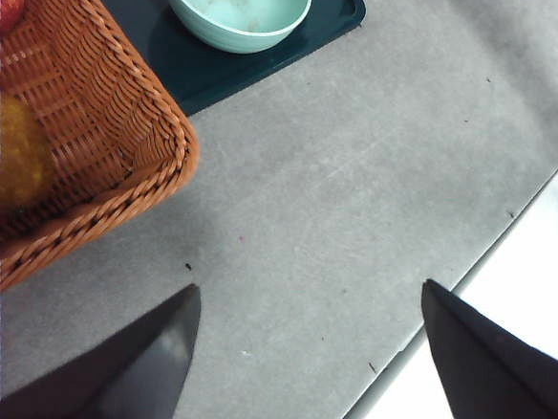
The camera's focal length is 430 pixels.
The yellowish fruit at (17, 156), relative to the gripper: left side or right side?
Left for the yellowish fruit at (17, 156).

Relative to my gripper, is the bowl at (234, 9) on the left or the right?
Confirmed: left.

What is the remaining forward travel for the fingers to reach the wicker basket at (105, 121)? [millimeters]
Approximately 197 mm.

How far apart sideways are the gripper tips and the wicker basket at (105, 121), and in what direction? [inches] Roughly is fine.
For the wicker basket at (105, 121): 6 in to the left.

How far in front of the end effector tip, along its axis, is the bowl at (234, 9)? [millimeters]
Still 321 mm.

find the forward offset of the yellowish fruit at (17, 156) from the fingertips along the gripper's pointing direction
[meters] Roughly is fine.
Looks like 0.13 m.

